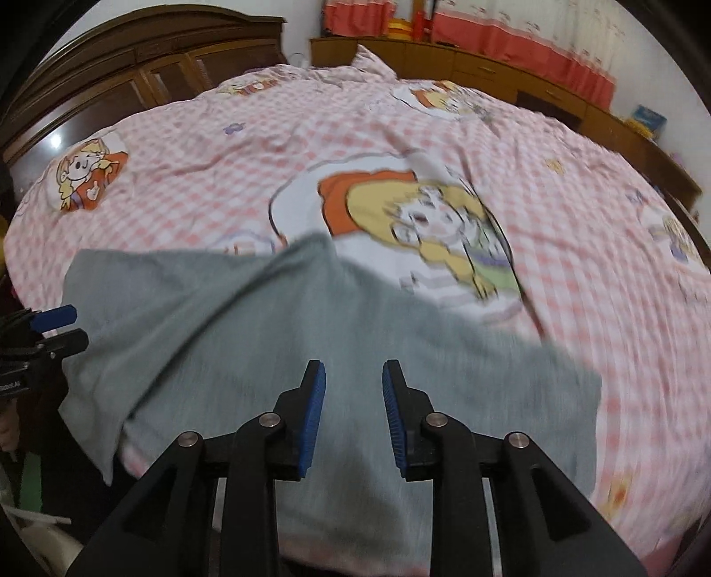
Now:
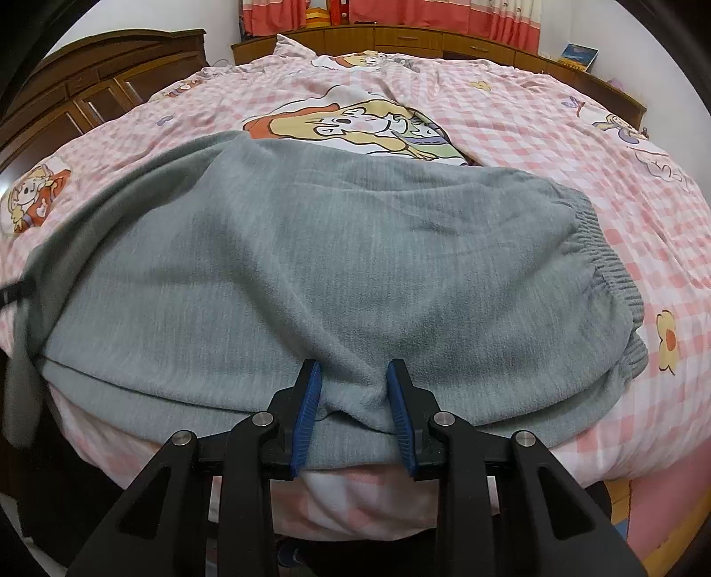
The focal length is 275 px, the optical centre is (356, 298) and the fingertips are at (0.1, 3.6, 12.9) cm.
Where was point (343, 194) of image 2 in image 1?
[410, 349]
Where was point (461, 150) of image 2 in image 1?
[520, 282]
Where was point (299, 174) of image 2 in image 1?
[376, 318]
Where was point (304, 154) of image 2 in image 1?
[384, 294]
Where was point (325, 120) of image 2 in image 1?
[402, 211]
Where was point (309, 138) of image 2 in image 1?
[386, 242]
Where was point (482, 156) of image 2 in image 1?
[536, 297]
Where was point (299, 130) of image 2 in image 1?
[376, 225]
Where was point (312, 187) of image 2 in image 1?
[386, 334]
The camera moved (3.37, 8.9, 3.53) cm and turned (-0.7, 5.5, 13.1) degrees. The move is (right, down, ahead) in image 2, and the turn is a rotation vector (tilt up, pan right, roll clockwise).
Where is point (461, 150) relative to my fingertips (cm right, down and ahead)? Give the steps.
In image 1: (520, 282)
Lens distortion: too large to triangulate
Depth ≈ 22.3 cm
Right of the camera ≈ 10.1 cm
Down from the camera ≈ -14.3 cm
Offset = (right, down, depth) − fingertips = (10.1, -14.3, 22.3) − (0.1, 3.6, 12.9) = (10.0, -17.9, 9.4) cm
Between the fingers? no
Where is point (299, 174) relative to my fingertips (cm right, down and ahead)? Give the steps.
In image 1: (376, 318)
Lens distortion: too large to triangulate
Depth ≈ 15.2 cm
Right of the camera ≈ -3.5 cm
Down from the camera ≈ -7.5 cm
Offset = (right, down, depth) − fingertips = (-3.5, -7.5, 15.2) − (0.1, 3.6, 12.9) = (-3.6, -11.1, 2.3) cm
Between the fingers? no
